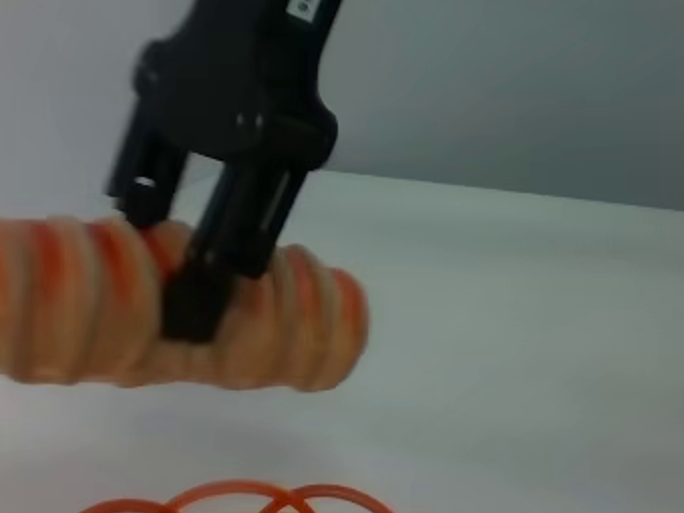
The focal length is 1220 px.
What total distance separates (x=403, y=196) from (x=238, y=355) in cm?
49.7

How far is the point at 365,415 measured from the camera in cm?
51.4

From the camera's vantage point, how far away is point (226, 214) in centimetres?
33.3

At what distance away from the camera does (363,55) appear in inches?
36.31

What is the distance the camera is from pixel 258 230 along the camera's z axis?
13.25 inches

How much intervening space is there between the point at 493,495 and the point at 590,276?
10.16 inches

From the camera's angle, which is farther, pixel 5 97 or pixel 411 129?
pixel 411 129

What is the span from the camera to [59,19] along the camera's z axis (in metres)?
0.702

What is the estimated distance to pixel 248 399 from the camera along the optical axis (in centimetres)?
52.9

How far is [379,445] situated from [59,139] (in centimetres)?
32.3

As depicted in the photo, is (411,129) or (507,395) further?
(411,129)

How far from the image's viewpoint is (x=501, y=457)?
0.480 meters

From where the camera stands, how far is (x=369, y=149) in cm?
94.5

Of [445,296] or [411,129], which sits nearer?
[445,296]

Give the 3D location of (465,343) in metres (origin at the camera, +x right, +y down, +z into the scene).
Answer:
(0.059, 0.042, 0.590)

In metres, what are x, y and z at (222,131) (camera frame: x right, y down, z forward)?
(-0.032, -0.033, 0.322)

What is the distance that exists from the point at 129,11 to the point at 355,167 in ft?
0.812

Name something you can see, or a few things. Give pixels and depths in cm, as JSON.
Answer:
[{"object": "loaf", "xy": [49, 302], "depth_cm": 32.5}]
